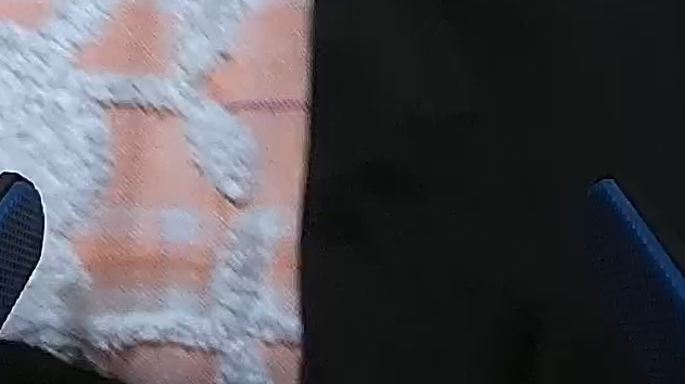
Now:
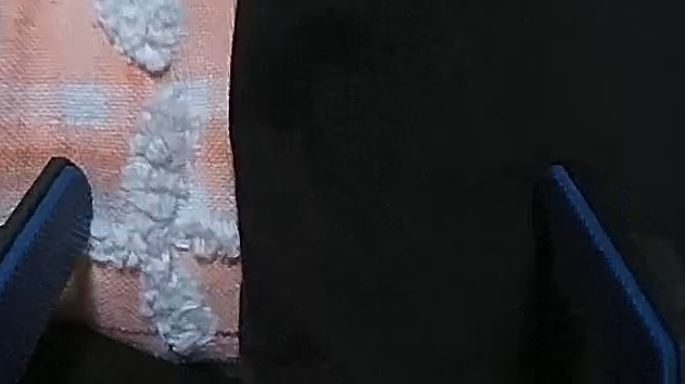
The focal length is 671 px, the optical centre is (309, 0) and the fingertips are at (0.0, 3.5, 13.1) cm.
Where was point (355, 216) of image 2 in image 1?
[388, 312]
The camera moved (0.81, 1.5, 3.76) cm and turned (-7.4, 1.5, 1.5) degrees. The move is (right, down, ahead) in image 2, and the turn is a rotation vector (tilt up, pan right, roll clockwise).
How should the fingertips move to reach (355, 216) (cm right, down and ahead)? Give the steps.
Same point in image 1: (388, 312)
Lens distortion: too large to triangulate
Depth ≈ 10.5 cm
Right of the camera = (x − centre x) × depth / focal length = (355 − 309) × 10.5 / 671 = 0.7 cm
Down from the camera = (y − centre y) × depth / focal length = (216 − 0) × 10.5 / 671 = 3.4 cm
From the fingertips = (right, down, depth) − fingertips = (0.7, 3.4, 10.5) − (0.0, 3.5, 13.1) = (0.7, -0.1, -2.6) cm
Would the fingertips close on that exact spot? yes
